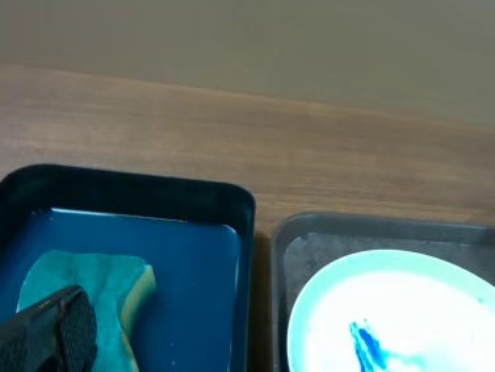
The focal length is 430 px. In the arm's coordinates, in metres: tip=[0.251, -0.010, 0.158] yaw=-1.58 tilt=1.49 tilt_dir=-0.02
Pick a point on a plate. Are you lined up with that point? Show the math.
Plate: at (403, 325)
Going straight down, the gripper lands: below the image
Error right in the image ≈ 0.100 m
Error up in the image ≈ 0.136 m
Image right, in the arm's axes = (cos(yaw), sin(yaw)) = (cos(-1.58), sin(-1.58)) = (-0.009, -1.000)
Image up, in the arm's axes = (-sin(yaw), cos(yaw)) = (1.000, -0.009)
Move = error right * image right + error up * image up = 0.100 * (-0.009, -1.000) + 0.136 * (1.000, -0.009) = (0.135, -0.101) m
Goal = tip + move = (0.251, -0.010) + (0.135, -0.101) = (0.386, -0.111) m
Length of the move = sqrt(0.135^2 + (-0.101)^2) = 0.169 m
Lined up (within 0.02 m)? 0.169 >= 0.02, so no
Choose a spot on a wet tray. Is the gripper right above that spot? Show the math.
Wet tray: at (315, 237)
Going straight down, the gripper lands: below the image
Error right in the image ≈ 0.037 m
Error up in the image ≈ 0.218 m
Image right, in the arm's axes = (cos(yaw), sin(yaw)) = (cos(-1.58), sin(-1.58)) = (-0.009, -1.000)
Image up, in the arm's axes = (-sin(yaw), cos(yaw)) = (1.000, -0.009)
Move = error right * image right + error up * image up = 0.037 * (-0.009, -1.000) + 0.218 * (1.000, -0.009) = (0.218, -0.039) m
Goal = tip + move = (0.251, -0.010) + (0.218, -0.039) = (0.469, -0.049) m
Length of the move = sqrt(0.218^2 + (-0.039)^2) = 0.221 m
Lined up (within 0.02 m)? 0.221 >= 0.02, so no
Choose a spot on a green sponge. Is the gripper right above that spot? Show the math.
Green sponge: at (114, 276)
Going straight down, the gripper lands: below the image
Error right in the image ≈ -0.094 m
Error up in the image ≈ 0.122 m
Image right, in the arm's axes = (cos(yaw), sin(yaw)) = (cos(-1.58), sin(-1.58)) = (-0.009, -1.000)
Image up, in the arm's axes = (-sin(yaw), cos(yaw)) = (1.000, -0.009)
Move = error right * image right + error up * image up = -0.094 * (-0.009, -1.000) + 0.122 * (1.000, -0.009) = (0.123, 0.093) m
Goal = tip + move = (0.251, -0.010) + (0.123, 0.093) = (0.374, 0.083) m
Length of the move = sqrt(0.123^2 + 0.093^2) = 0.154 m
Lined up (within 0.02 m)? 0.154 >= 0.02, so no
